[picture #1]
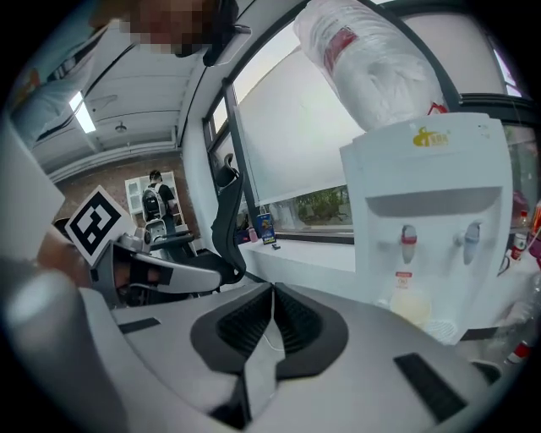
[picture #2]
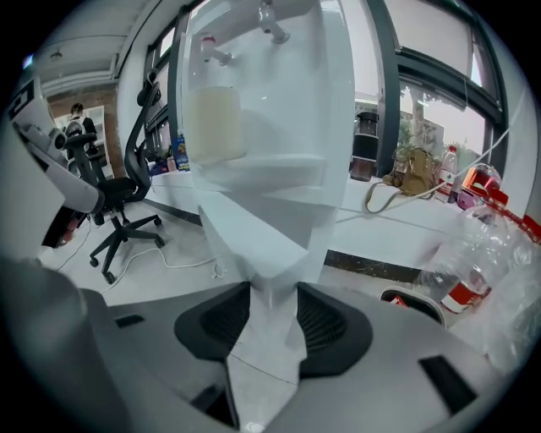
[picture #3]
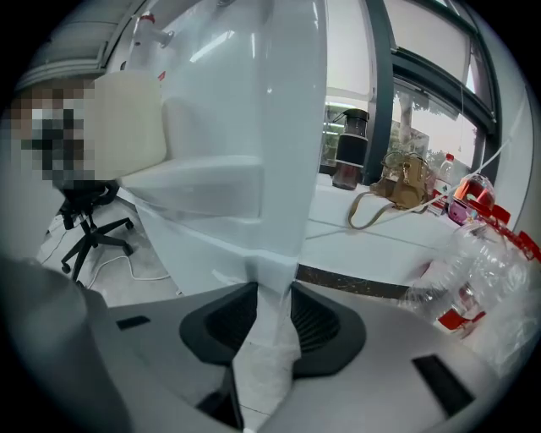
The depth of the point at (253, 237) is 9.6 cm.
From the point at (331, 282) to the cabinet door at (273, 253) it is 48.6 cm.
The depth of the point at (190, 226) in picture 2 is 85.9 cm.
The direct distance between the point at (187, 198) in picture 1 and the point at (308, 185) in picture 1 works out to 256.0 cm.
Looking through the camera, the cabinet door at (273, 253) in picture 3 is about 9.7 cm away.
